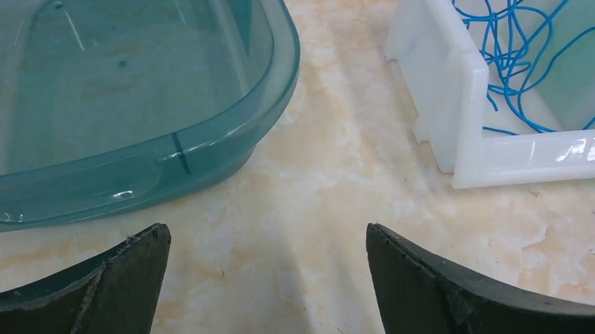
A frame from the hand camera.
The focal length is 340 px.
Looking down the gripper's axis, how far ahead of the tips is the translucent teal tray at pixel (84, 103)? 6.2in
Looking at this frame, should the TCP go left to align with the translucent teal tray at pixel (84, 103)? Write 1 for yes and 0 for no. 1
